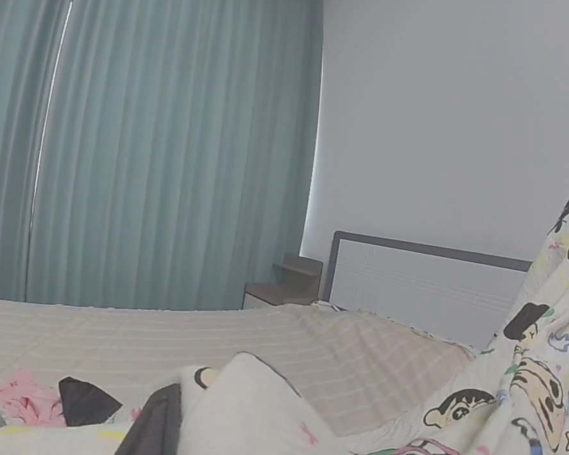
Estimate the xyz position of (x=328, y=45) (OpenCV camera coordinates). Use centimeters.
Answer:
(36.2, -126.0, 221.0)

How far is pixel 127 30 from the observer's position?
1421mm

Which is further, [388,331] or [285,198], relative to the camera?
[285,198]

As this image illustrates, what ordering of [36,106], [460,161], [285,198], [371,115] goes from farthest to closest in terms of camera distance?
[285,198], [371,115], [460,161], [36,106]

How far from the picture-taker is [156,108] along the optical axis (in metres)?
1.585

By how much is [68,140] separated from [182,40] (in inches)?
33.54

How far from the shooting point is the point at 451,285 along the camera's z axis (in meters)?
1.453

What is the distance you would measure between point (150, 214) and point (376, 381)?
1.289 metres

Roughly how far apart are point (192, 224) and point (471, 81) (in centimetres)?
159.0

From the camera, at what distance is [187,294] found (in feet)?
6.013

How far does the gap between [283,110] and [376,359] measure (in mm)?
1560

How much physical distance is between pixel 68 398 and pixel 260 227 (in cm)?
167.7

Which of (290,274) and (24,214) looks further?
(290,274)

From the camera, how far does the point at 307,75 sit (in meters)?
2.194

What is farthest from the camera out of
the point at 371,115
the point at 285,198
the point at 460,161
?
the point at 285,198

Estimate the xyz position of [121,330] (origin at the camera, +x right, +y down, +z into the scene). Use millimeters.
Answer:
(-560, 374, 1048)

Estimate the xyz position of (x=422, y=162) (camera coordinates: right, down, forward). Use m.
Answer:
(0.693, -0.312, 1.656)

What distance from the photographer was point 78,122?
1.320 m

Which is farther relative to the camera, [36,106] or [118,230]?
[118,230]

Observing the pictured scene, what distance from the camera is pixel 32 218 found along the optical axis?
48.42 inches

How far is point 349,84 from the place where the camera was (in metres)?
2.064

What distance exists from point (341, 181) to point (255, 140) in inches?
22.57

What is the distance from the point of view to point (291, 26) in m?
2.083
